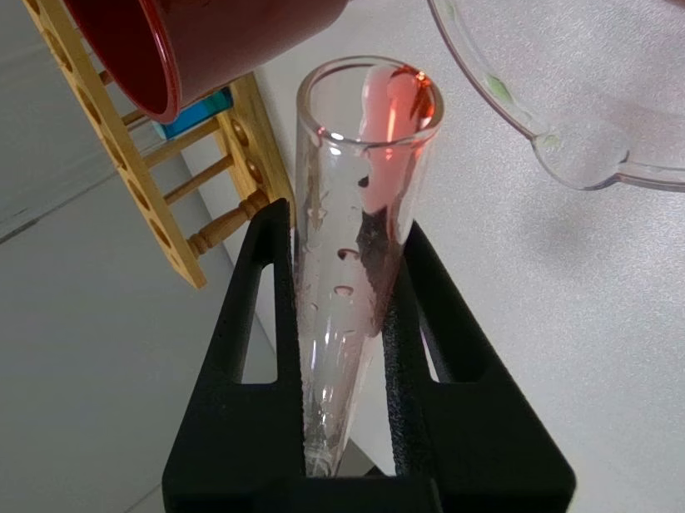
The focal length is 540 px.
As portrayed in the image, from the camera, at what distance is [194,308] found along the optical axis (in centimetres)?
64.1

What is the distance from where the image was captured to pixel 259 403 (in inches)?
3.09

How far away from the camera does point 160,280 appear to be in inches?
23.35

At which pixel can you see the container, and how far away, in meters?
(509, 103), 0.119 meters

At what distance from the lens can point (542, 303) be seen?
220mm

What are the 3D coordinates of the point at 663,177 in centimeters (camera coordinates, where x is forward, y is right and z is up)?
(10.2, 5.8, 1.4)

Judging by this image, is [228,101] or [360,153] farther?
[228,101]

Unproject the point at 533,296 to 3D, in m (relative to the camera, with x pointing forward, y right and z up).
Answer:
(0.222, 0.075, -0.016)

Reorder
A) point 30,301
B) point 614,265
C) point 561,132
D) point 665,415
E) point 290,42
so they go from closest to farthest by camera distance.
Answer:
point 561,132, point 290,42, point 614,265, point 665,415, point 30,301

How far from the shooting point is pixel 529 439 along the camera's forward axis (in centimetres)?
7.5

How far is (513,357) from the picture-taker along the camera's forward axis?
0.262 m

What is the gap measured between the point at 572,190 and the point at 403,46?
0.252 ft

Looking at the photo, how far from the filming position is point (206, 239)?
0.340 meters

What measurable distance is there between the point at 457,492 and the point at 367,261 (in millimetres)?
45

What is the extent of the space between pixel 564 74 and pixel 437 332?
0.071 metres

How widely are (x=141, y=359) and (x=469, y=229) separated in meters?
0.505

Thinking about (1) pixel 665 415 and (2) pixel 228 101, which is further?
(2) pixel 228 101

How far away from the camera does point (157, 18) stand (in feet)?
0.376
